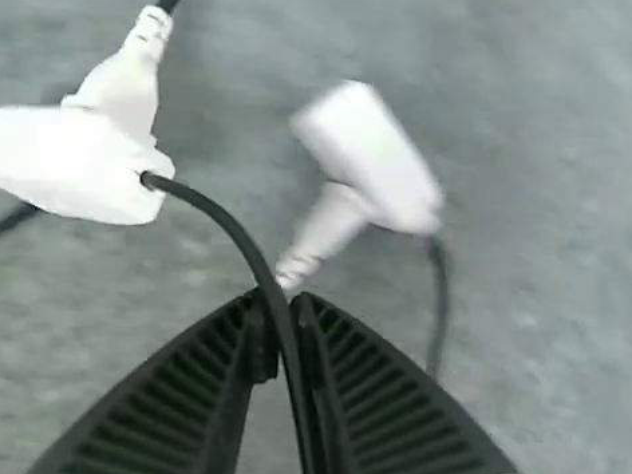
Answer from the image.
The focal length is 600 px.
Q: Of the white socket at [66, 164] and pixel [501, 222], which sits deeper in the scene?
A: Pixel [501, 222].
